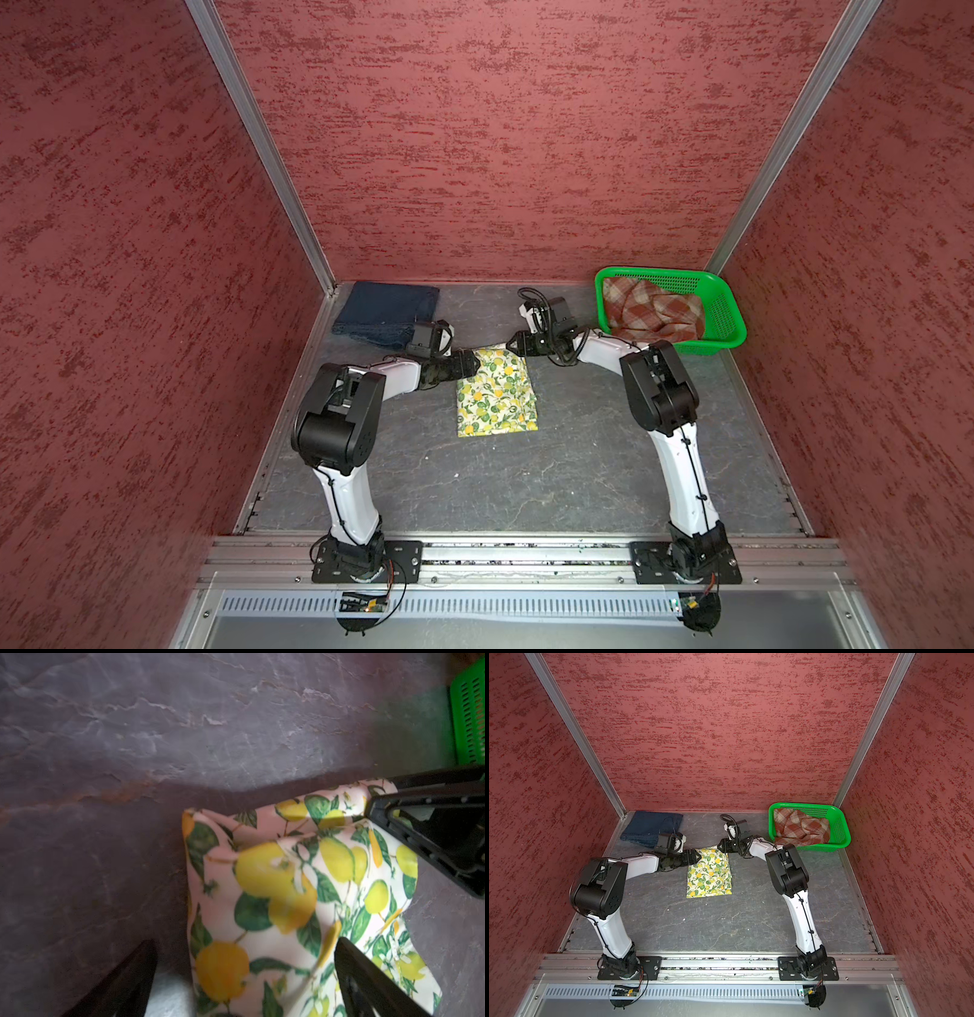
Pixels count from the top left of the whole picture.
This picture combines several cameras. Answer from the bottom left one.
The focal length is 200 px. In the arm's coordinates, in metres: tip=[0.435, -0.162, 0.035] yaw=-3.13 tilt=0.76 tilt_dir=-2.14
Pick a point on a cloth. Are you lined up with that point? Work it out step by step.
Cloth: pixel (286, 889)
Going straight down, the gripper lands at: (243, 951)
Offset right in the picture ≈ 0.010 m
Offset up in the picture ≈ 0.028 m
Picture right, in the arm's axes = (cos(yaw), sin(yaw)) = (cos(-3.13), sin(-3.13)) = (-1.000, -0.012)
Picture up, in the arm's axes = (-sin(yaw), cos(yaw)) = (0.012, -1.000)
Move = offset right × picture right + offset up × picture up = 0.010 × (-1.000, -0.012) + 0.028 × (0.012, -1.000) = (-0.010, -0.028) m
New position = tip + move = (0.435, -0.162) + (-0.010, -0.028) = (0.425, -0.190) m
Distance to move = √((-0.010)² + (-0.028)²) = 0.030 m
Lined up (within 0.02 m)? 0.030 ≥ 0.02, so no
